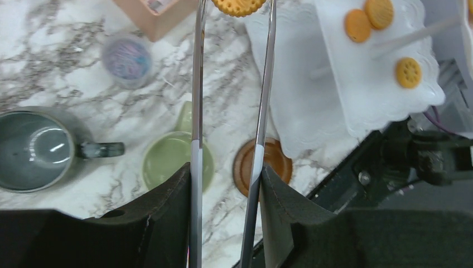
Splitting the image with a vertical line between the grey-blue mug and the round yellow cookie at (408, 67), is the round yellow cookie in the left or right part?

right

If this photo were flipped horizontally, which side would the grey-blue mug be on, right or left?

right

